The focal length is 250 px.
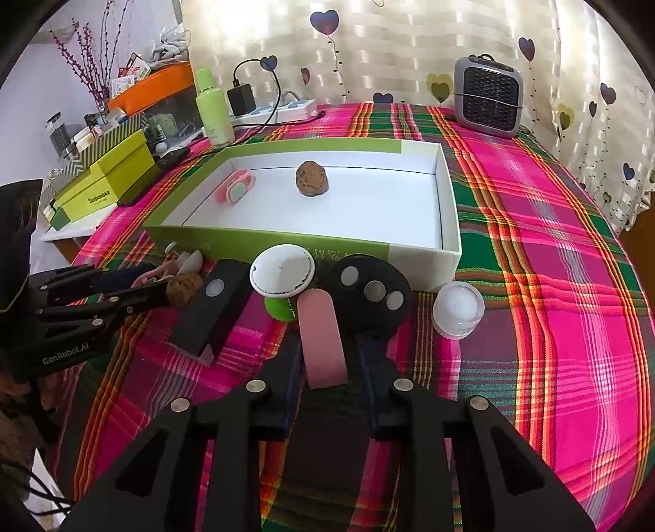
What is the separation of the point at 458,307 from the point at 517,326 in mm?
47

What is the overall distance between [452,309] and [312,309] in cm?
7.0

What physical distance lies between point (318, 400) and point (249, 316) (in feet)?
0.216

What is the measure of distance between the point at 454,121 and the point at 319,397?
47.3 cm

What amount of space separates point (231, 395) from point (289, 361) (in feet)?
0.094

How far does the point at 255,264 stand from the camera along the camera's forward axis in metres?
0.131

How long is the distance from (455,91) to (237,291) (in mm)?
427

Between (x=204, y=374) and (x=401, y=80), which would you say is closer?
(x=204, y=374)

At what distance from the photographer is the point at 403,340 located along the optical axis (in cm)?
12.5

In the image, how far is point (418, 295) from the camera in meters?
0.140

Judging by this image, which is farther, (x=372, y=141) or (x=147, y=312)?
(x=372, y=141)

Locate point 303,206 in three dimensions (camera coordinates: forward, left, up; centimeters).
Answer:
(21.0, 1.9, 5.8)

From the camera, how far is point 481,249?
0.506 feet

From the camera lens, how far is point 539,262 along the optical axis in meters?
0.138

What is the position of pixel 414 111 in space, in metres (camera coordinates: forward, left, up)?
(0.386, -0.169, 0.310)

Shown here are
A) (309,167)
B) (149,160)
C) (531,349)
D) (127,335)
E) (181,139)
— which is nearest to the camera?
(531,349)

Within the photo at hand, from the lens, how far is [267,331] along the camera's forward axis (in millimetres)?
140

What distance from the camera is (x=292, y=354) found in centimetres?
9.9

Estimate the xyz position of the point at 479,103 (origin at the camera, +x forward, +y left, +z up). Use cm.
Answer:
(27.0, -24.1, 26.8)

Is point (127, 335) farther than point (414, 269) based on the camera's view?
Yes

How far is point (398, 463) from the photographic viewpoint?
0.280ft

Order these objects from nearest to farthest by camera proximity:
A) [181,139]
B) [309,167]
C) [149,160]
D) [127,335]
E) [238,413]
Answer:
[238,413] → [127,335] → [309,167] → [149,160] → [181,139]

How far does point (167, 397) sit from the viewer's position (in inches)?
4.60
